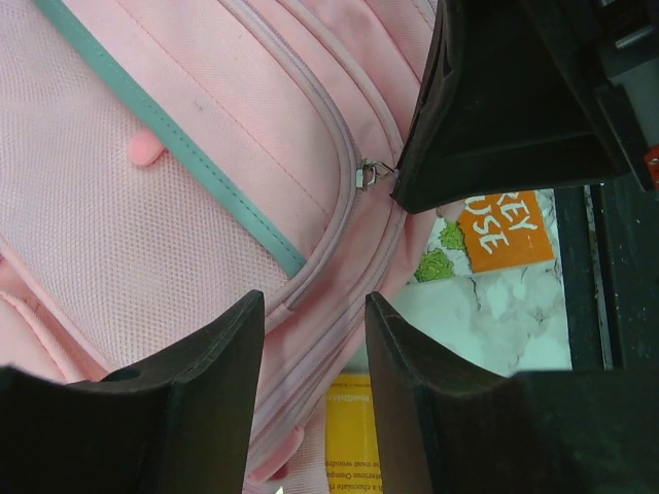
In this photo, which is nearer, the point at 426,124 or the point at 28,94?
the point at 426,124

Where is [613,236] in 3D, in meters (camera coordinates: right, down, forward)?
(0.198, -0.011, 0.282)

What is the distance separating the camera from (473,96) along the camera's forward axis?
115 millimetres

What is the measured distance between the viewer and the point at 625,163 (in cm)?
11.1

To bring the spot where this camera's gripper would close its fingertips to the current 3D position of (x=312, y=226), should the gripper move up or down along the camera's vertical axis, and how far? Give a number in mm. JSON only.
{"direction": "up", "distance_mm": 29}

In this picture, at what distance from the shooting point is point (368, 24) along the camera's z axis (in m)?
0.190

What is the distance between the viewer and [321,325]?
169 mm

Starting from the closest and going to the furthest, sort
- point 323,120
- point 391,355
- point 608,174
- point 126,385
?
point 126,385 → point 391,355 → point 608,174 → point 323,120

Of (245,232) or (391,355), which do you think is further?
(245,232)

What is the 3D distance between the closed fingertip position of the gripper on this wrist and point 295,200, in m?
0.042

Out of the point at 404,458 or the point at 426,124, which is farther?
the point at 426,124

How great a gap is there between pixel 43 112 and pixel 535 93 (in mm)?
198

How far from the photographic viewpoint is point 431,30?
0.611 ft

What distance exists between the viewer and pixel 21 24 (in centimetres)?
18.3

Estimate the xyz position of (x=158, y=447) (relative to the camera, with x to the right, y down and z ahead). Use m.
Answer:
(-0.027, 0.030, 0.062)

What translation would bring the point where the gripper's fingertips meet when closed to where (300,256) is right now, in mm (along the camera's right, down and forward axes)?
(-6, -17, 11)

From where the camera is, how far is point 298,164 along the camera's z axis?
161 millimetres

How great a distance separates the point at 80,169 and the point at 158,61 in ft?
0.185

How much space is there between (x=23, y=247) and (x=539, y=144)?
20.2cm

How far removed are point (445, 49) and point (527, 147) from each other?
0.049m

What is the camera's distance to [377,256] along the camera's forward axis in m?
0.176

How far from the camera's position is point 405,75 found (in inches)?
7.47

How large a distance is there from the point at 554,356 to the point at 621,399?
0.873 ft

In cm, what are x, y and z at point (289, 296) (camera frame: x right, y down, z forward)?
(-1.7, 1.8, 16.1)

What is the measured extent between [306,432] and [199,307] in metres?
0.104

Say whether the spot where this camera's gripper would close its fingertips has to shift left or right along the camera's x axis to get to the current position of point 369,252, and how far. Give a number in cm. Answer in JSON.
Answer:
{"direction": "right", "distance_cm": 2.2}

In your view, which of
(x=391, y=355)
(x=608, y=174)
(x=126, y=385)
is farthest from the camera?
(x=608, y=174)
